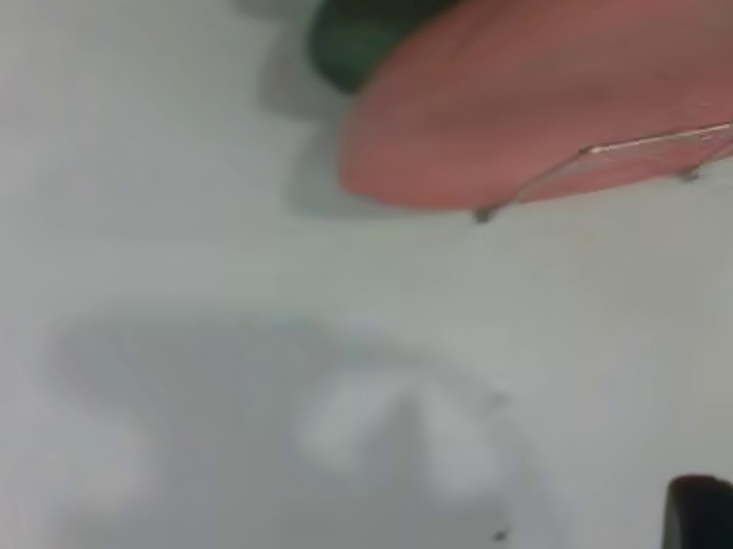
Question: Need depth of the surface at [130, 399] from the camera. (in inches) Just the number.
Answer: 16.7

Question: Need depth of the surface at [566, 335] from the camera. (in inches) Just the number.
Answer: 17.1

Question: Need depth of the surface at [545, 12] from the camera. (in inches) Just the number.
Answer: 9.8

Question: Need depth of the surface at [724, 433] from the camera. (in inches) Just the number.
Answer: 17.1

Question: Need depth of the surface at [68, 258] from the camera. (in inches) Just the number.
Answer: 16.8

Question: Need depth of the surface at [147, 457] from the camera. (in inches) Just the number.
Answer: 16.6

